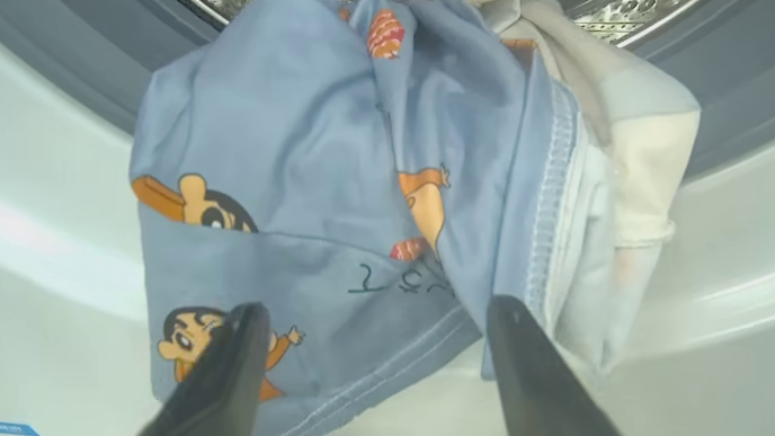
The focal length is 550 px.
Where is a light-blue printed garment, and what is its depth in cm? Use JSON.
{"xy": [355, 136], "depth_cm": 16.4}
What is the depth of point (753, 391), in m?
0.26
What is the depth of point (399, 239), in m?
0.17
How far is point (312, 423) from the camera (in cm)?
21.9
